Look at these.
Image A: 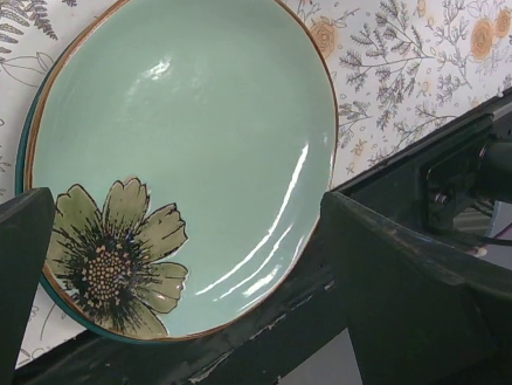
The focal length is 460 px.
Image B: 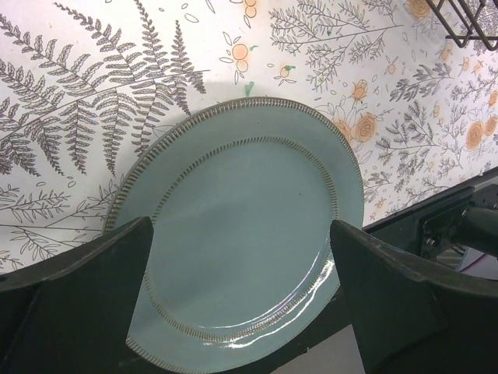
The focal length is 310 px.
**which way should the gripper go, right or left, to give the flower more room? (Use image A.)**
Right

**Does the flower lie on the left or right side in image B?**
Right

